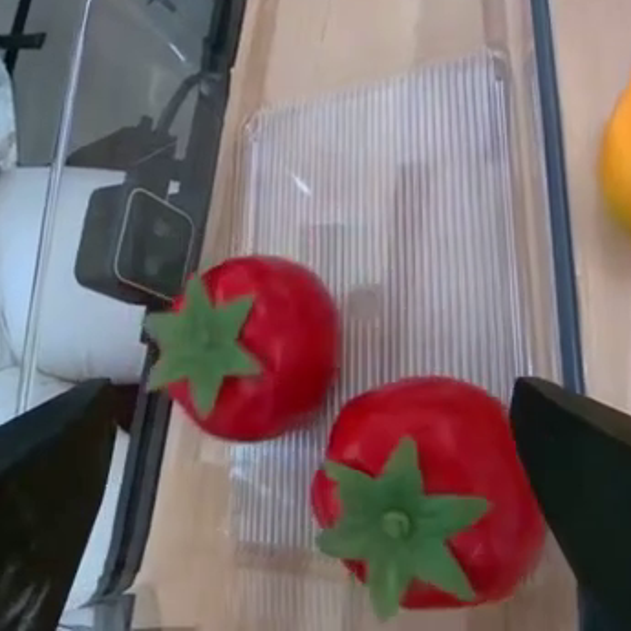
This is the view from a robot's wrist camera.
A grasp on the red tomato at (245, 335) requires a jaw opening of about 6.3 centimeters.
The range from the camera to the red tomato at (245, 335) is 19.5 centimeters.
